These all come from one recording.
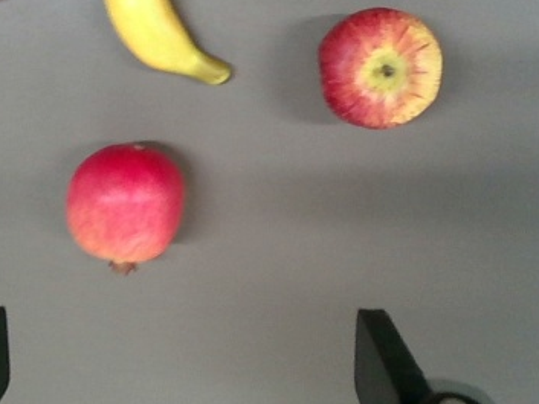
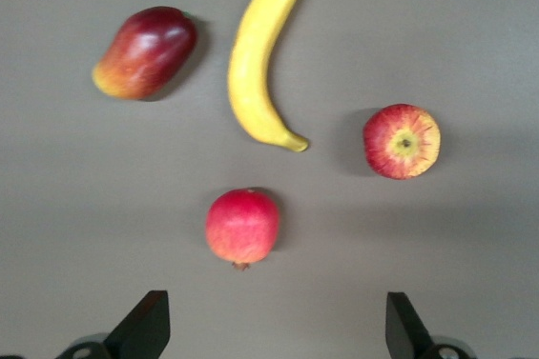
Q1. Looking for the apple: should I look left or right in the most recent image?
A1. Right.

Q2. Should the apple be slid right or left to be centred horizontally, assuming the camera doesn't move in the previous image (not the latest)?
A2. Left.

